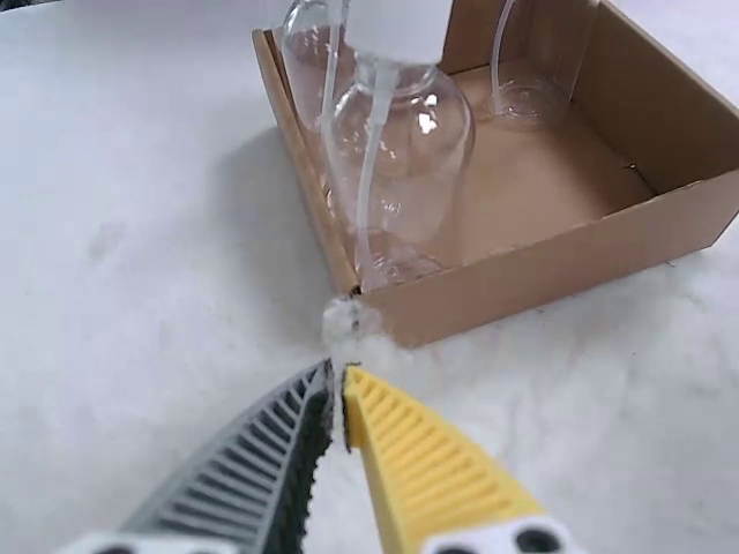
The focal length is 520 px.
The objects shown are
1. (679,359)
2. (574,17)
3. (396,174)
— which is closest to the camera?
(396,174)

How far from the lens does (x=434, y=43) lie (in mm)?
125

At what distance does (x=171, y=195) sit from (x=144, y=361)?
92 millimetres

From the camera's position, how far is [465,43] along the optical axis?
280 millimetres

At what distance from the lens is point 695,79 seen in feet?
0.625

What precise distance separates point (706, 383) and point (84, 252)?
26.1 cm

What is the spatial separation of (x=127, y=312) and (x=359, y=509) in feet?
0.416

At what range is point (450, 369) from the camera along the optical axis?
19.4 centimetres

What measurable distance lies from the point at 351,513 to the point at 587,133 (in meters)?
0.204

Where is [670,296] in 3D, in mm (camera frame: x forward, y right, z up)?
(205, 118, -7)

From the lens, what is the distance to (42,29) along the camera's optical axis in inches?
14.49

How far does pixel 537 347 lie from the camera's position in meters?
0.197

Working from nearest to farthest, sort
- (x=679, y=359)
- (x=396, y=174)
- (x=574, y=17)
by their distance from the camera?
(x=396, y=174) → (x=679, y=359) → (x=574, y=17)

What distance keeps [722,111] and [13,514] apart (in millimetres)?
280

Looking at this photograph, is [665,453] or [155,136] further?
[155,136]

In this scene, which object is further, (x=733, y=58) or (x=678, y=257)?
(x=733, y=58)

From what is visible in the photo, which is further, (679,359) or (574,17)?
(574,17)

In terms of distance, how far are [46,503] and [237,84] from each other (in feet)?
0.774

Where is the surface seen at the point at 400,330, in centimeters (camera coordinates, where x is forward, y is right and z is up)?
(18.5, 1.1, -1.8)

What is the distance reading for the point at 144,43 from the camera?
34.5cm

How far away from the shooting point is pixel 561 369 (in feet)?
0.626

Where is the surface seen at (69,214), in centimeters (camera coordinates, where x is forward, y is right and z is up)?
(25.7, -14.7, 3.2)

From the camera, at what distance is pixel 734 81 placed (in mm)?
276
